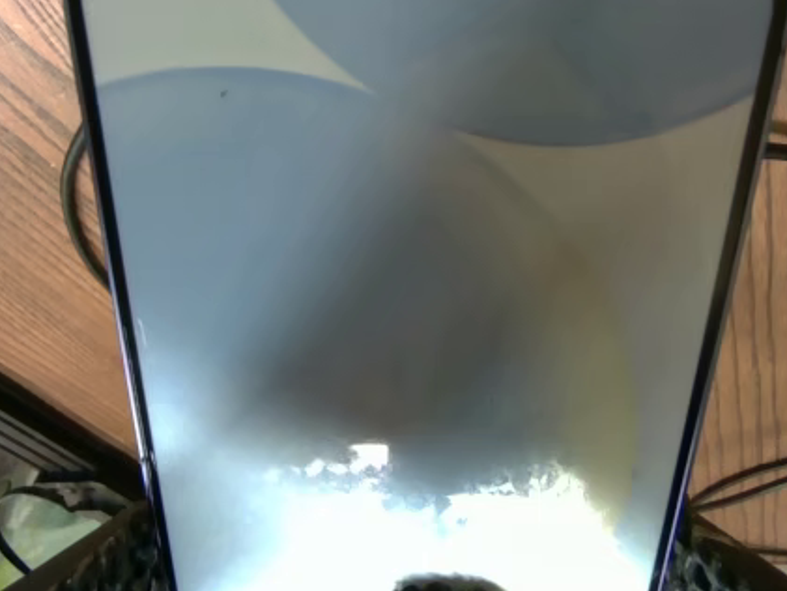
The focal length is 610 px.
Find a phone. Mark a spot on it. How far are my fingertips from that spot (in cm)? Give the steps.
Where the fingertips would meet: pixel (418, 538), depth ~ 9.5 cm
Phone: pixel (425, 171), depth ~ 6.7 cm
Ahead = object depth - fingertip depth = 6.7 - 9.5 = -2.8 cm
Right of the fingertips ~ 0.1 cm
Down from the fingertips ~ -5.0 cm
Straight-line distance = sqrt(ahead**2 + right**2 + down**2) = sqrt((-2.8)**2 + 0.1**2 + (-5.0)**2) = 5.7 cm
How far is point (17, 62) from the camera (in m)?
0.193
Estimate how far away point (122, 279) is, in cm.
7.1
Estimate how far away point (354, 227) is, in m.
0.069
